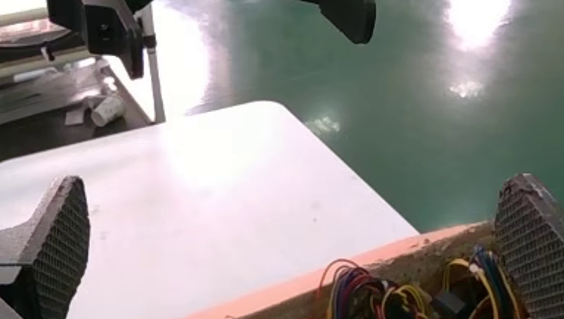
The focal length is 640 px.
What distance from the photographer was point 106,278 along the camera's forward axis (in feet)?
2.72

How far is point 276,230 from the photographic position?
0.90 meters

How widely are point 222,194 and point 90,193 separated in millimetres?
206

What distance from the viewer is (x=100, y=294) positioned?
0.81 m

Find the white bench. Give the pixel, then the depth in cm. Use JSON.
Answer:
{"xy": [193, 197], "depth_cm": 96.2}

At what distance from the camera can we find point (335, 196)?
957 mm

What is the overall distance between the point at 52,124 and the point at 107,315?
3.424 ft

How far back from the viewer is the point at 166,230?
0.91 metres

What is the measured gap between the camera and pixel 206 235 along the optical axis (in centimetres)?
89.2

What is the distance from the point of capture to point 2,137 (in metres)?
1.65

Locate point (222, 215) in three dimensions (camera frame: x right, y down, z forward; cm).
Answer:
(-8.8, 8.1, 92.7)

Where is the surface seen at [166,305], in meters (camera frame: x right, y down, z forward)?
(-0.144, 0.180, 0.788)

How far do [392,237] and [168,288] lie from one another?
0.31 metres

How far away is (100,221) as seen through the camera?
919mm
